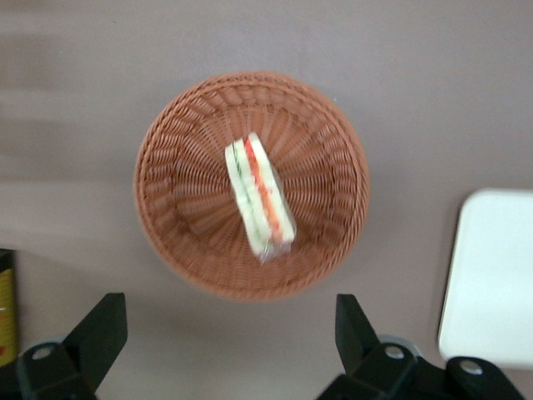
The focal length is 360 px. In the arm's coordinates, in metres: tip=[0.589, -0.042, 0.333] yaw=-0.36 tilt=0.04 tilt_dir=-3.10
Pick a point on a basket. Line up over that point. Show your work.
Basket: pixel (189, 214)
Where the gripper would land: (255, 192)
Error right in the image ≈ -0.097 m
Error up in the image ≈ -0.049 m
Image right, in the arm's axes = (cos(yaw), sin(yaw)) = (cos(-0.36), sin(-0.36)) = (0.936, -0.352)
Image up, in the arm's axes = (-sin(yaw), cos(yaw)) = (0.352, 0.936)
Move = error right × image right + error up × image up = -0.097 × (0.936, -0.352) + (-0.049) × (0.352, 0.936) = (-0.108, -0.012) m
Target = tip + move = (0.589, -0.042) + (-0.108, -0.012) = (0.481, -0.054) m
Distance to move = √((-0.108)² + (-0.012)²) = 0.109 m
Lined up before moving (within 0.02 m)? 0.109 ≥ 0.02, so no
